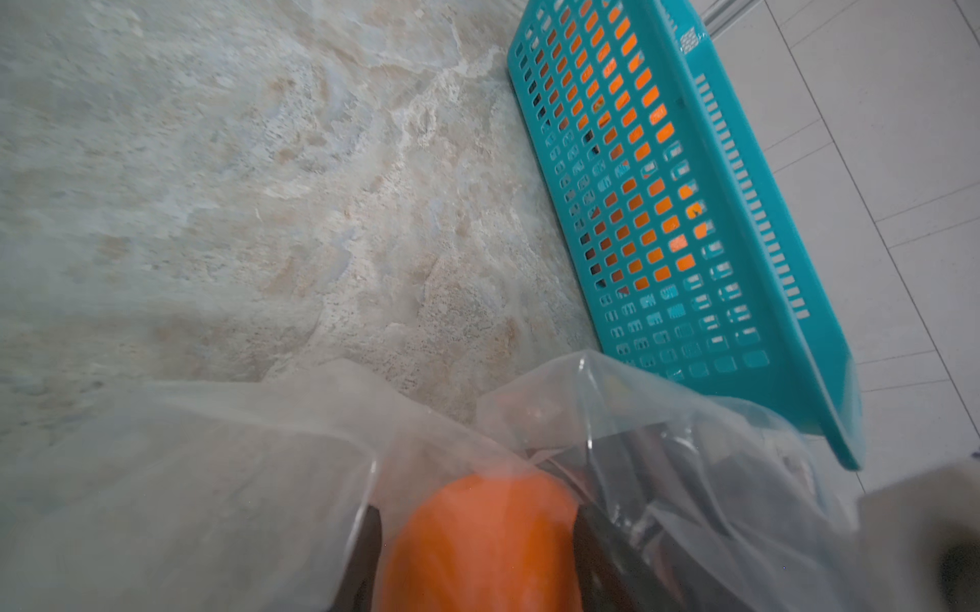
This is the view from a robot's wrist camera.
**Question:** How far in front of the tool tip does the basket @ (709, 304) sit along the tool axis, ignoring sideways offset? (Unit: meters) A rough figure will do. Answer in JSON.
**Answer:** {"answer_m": 0.10}

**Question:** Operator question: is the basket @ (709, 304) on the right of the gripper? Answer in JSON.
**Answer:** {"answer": true}

